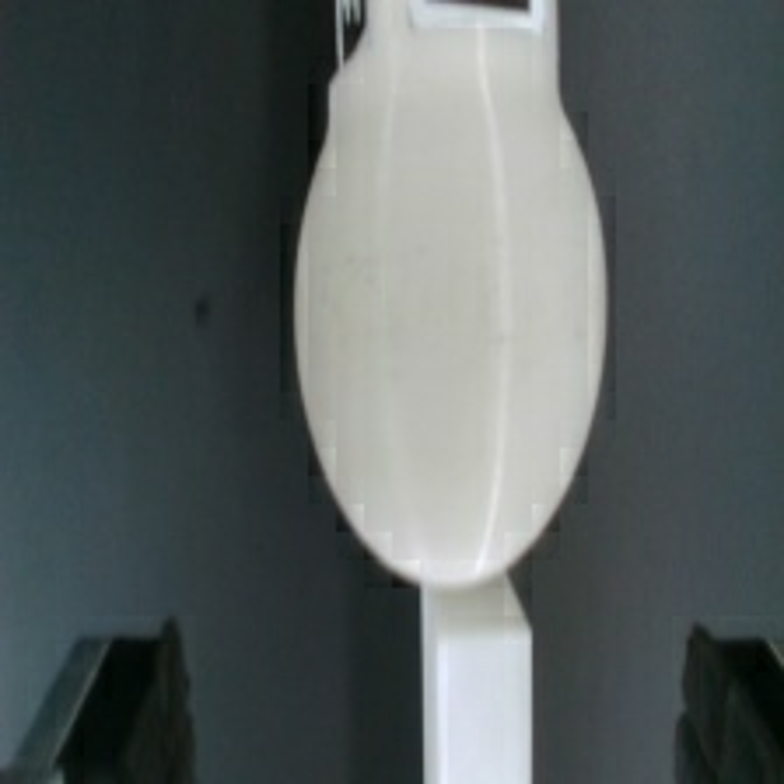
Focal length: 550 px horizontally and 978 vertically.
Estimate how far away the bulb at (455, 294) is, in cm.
9.5
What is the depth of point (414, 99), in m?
0.09
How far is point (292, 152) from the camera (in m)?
0.14
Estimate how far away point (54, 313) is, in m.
0.14
